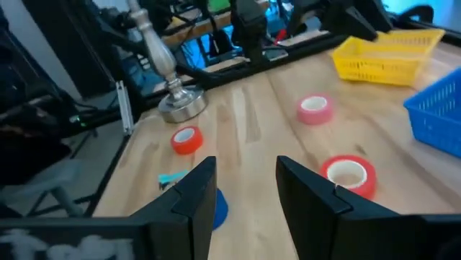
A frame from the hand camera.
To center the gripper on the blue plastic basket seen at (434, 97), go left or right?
Right

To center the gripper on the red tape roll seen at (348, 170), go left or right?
Right

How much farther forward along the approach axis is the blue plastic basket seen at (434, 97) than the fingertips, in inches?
Approximately 8.1 in

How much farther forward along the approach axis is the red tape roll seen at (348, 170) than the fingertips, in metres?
Approximately 0.166 m

